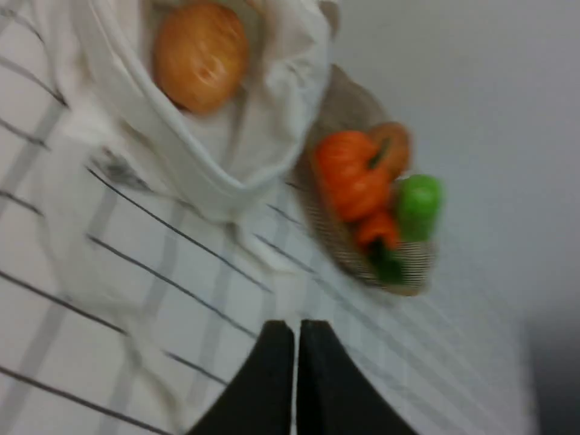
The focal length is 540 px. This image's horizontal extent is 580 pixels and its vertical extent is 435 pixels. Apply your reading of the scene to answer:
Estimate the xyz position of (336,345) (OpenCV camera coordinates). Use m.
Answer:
(0.009, 0.024, 0.101)

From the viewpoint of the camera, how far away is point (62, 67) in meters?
0.290

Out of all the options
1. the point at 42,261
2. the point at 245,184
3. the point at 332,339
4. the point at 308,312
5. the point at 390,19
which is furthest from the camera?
the point at 390,19

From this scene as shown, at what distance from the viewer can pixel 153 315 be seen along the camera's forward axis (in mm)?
285

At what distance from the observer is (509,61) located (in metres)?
0.584

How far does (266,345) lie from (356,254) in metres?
0.369

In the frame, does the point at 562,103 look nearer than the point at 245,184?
No

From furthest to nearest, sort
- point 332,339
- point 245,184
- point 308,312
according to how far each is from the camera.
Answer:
point 308,312 > point 245,184 > point 332,339

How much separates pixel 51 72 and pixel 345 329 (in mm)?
289

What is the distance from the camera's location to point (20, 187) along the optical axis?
253 mm

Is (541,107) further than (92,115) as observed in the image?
Yes

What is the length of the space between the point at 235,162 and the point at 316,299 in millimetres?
145

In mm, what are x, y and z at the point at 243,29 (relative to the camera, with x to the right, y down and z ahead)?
(-31, -127, 370)

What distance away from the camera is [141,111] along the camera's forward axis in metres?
0.275

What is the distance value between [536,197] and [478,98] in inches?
6.57

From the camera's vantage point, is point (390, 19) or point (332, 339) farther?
point (390, 19)

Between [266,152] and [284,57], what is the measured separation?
0.249ft

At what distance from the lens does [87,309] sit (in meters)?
0.252

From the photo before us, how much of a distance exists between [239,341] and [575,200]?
537 millimetres

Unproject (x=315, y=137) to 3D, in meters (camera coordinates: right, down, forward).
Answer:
(0.024, -0.075, 0.508)

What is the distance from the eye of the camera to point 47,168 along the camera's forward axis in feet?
0.867

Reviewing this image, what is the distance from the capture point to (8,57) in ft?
0.935

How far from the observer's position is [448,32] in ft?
1.880
